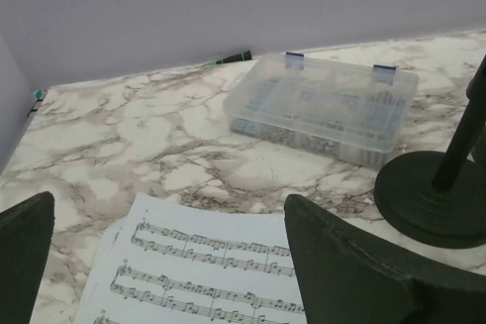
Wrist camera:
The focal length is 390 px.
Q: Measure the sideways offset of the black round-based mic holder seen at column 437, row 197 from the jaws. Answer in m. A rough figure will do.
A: 0.24 m right
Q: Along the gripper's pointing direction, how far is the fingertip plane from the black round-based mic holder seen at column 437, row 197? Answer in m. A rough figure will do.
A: 0.12 m
